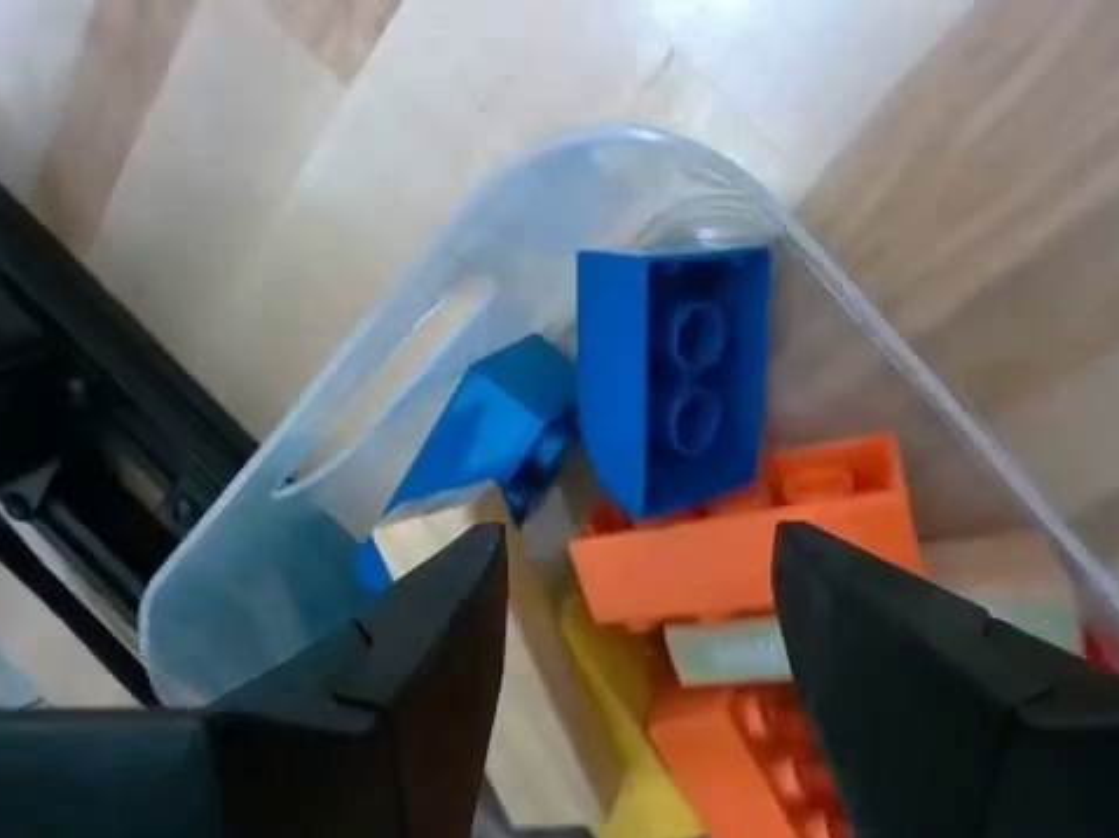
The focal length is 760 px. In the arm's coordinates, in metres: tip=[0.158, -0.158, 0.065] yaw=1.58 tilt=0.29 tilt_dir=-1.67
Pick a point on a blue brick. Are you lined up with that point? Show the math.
Blue brick: at (673, 373)
Spot straight below the gripper: (674, 479)
Gap right in the picture: about -0.002 m
Gap up in the picture: about 0.019 m
Picture right, in the arm's axes = (cos(yaw), sin(yaw)) = (cos(1.58), sin(1.58)) = (-0.009, 1.000)
Picture up, in the arm's axes = (-sin(yaw), cos(yaw)) = (-1.000, -0.009)
Move = gap right * picture right + gap up * picture up = -0.002 * (-0.009, 1.000) + 0.019 * (-1.000, -0.009) = (-0.019, -0.002) m
New position = tip + move = (0.158, -0.158) + (-0.019, -0.002) = (0.139, -0.160) m
Distance to move = sqrt((-0.019)^2 + (-0.002)^2) = 0.019 m
Lined up (within 0.02 m)? 0.019 < 0.02, so yes
